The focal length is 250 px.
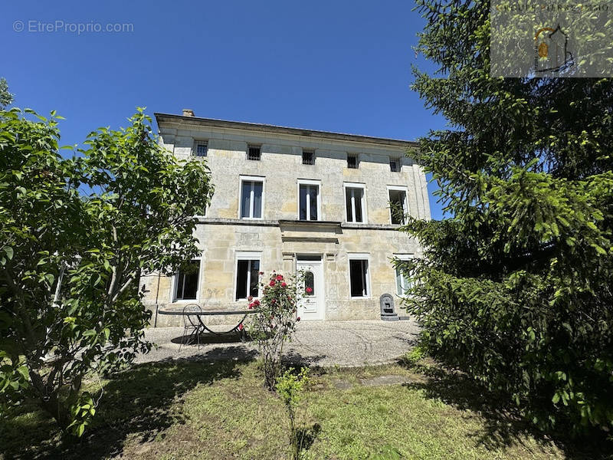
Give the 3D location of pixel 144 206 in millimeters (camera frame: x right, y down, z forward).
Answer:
(-2361, -341, 3666)

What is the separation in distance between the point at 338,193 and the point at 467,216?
9.32 meters

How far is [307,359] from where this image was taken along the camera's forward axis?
5512 millimetres

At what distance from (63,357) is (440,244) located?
518 cm

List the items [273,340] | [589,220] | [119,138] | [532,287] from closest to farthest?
[589,220], [532,287], [119,138], [273,340]

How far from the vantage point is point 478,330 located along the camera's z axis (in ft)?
10.7

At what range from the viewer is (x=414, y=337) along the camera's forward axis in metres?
7.52

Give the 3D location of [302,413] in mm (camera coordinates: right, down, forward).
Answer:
(-57, 2472, 3389)

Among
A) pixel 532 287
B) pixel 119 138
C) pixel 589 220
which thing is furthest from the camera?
pixel 119 138

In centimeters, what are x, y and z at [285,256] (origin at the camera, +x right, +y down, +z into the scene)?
(-92, 116, 1102)

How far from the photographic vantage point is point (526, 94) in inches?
137

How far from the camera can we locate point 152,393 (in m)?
3.87

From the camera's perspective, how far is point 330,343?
22.7 ft

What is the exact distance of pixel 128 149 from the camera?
330cm

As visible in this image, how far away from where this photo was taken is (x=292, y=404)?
9.73 ft

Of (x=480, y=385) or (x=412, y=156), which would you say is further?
(x=412, y=156)

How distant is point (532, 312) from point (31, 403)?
5080 mm

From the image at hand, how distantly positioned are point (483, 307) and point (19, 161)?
477cm

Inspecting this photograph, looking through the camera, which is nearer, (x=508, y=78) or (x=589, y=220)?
(x=589, y=220)

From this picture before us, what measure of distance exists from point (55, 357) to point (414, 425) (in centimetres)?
429

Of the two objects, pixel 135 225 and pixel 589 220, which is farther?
pixel 135 225

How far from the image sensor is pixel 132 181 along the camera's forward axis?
10.8 feet

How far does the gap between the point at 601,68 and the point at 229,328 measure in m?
10.0
